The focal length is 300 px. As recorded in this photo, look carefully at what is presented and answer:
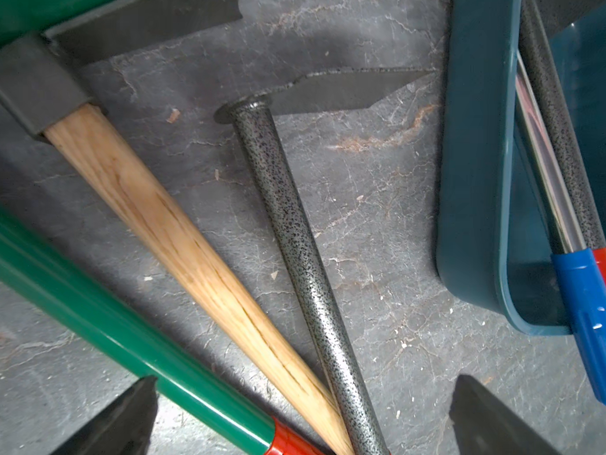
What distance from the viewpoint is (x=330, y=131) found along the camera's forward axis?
0.739 ft

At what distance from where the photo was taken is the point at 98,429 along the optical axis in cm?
7.1

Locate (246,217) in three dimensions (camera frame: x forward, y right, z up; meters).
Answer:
(0.196, -0.037, 0.006)

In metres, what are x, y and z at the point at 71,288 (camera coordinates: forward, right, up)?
(0.134, -0.105, -0.026)

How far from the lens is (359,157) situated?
0.779 feet

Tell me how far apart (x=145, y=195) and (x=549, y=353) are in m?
0.48

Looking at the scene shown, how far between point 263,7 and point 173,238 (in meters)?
0.16

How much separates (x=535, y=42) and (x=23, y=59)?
35.5cm

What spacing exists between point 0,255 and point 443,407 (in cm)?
33.8

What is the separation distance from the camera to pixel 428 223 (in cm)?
27.2

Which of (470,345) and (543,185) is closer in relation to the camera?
(543,185)

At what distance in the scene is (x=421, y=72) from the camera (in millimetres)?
178

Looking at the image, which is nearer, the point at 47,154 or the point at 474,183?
the point at 47,154

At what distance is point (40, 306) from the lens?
13.1cm

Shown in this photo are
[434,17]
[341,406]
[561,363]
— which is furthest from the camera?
[561,363]

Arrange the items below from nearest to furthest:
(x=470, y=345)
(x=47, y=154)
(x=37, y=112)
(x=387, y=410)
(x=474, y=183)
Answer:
1. (x=37, y=112)
2. (x=47, y=154)
3. (x=474, y=183)
4. (x=387, y=410)
5. (x=470, y=345)

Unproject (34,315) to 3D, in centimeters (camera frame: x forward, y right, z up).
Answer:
(14.7, -13.5, -4.1)

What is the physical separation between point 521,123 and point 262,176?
227 mm

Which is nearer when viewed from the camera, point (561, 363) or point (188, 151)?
point (188, 151)

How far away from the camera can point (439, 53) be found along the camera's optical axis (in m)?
0.28

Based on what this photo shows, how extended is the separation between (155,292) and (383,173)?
0.19 m

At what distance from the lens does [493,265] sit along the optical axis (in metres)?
0.20

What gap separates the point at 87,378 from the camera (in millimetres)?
157
